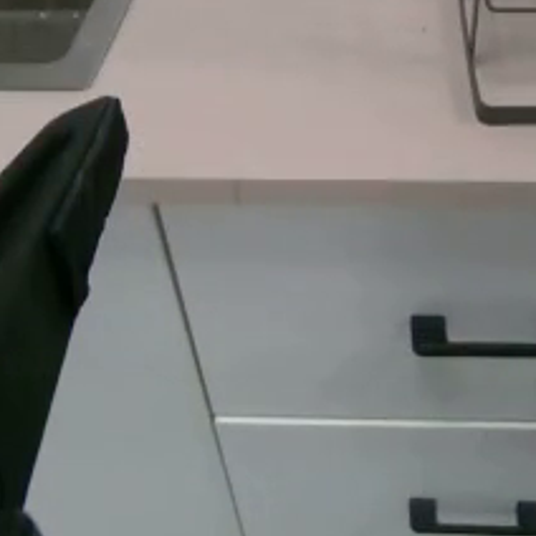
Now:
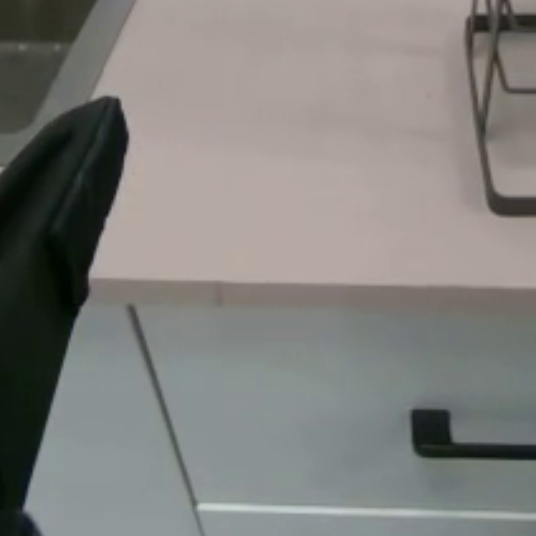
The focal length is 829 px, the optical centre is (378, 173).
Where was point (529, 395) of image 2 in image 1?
[518, 298]
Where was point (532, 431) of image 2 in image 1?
[521, 330]
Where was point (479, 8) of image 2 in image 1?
out of view
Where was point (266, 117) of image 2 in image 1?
[276, 47]
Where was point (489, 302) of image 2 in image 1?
[476, 194]
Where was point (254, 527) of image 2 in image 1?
[267, 440]
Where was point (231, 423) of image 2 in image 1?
[246, 329]
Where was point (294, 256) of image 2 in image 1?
[303, 158]
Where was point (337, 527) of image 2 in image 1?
[344, 439]
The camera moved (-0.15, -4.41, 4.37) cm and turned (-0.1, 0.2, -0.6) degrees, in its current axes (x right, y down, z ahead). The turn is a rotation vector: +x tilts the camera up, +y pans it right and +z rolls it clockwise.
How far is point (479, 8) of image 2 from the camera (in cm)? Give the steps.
In image 1: out of view, so can't triangulate
Depth ≈ 49.6 cm
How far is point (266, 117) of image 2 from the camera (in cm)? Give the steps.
In image 1: (276, 47)
Lens distortion: small
Corrected for the turn = (276, 47) rotated by (0.1, -0.2, 0.6) degrees = (274, 44)
Disparity in y = 44 - 117 = -73 px
Pixels from centre = 44 - 173 = -129 px
Depth = (focal length * move down - pixels from centre * move ahead) / disparity = (829 * (-4.41) - (-129) * 4.37) / (-73) = (-3655.89 - (-563.73)) / (-73) = -3092.16 / (-73) = 42.4 cm
